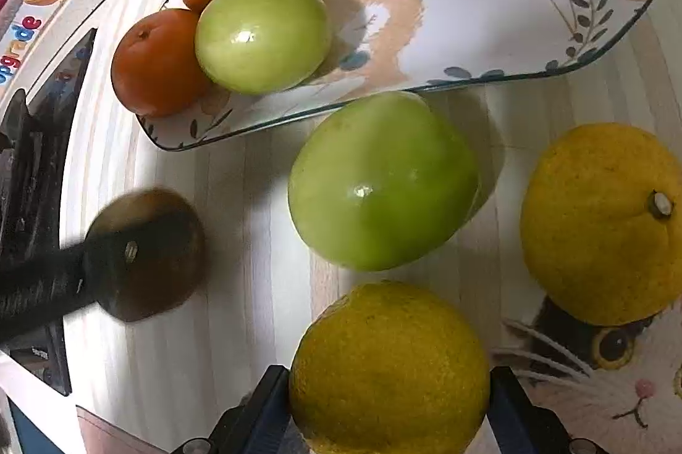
1. From the camera's view, the space between the green apple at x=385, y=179 and the yellow fruit at x=611, y=219 lies on which side of the yellow fruit at x=611, y=219, right or left?
Left.
2. Sweeping the yellow fruit at x=611, y=219 closer to the green apple: fingers go on which side of the yellow fruit at x=611, y=219, left or right, in the camera view?
Right.
